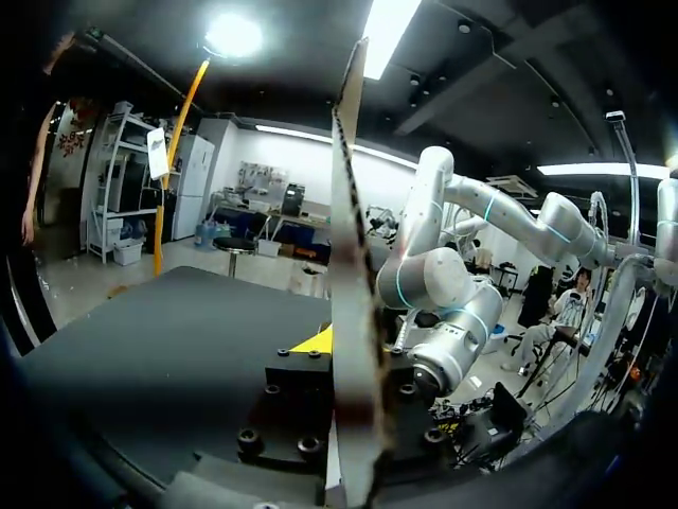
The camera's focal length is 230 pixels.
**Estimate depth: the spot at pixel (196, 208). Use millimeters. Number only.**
3646

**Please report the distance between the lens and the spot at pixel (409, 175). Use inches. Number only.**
196.0

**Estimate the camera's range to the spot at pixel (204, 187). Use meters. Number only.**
3.826

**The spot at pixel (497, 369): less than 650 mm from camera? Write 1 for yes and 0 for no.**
0

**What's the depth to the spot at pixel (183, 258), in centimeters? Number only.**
258.7

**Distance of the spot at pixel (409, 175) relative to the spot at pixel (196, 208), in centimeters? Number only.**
473.1

